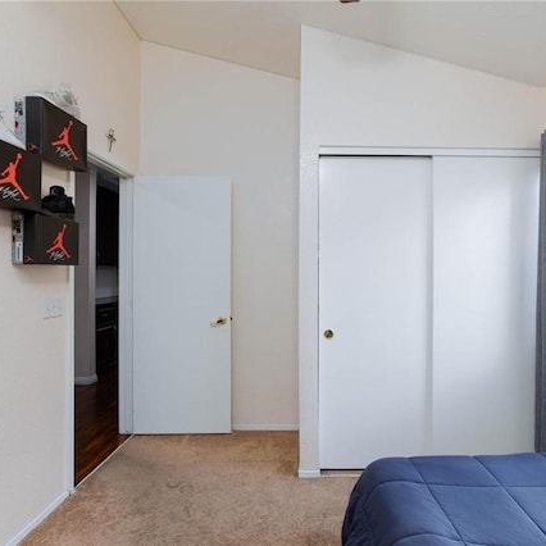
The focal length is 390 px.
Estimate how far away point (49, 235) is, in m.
1.87
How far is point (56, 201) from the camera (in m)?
2.00
